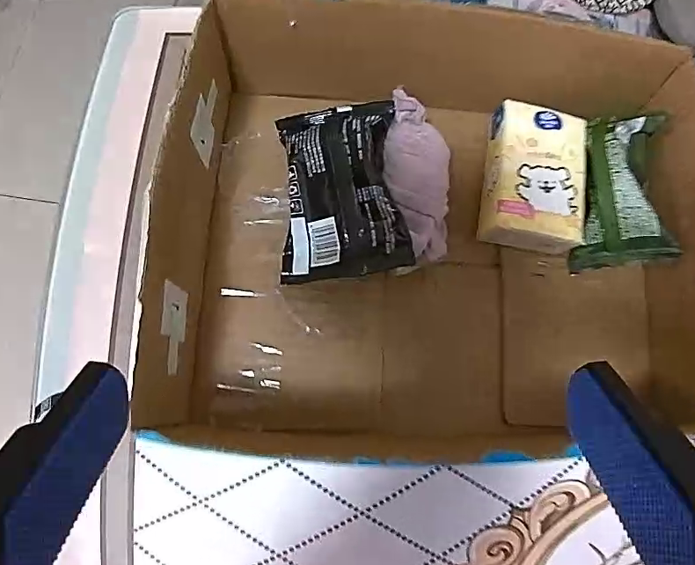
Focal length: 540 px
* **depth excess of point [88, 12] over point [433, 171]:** 32.4 inches
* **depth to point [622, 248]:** 12.7 inches
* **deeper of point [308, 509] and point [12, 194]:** point [12, 194]
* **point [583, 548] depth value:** 12.8 inches
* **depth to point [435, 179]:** 12.9 inches
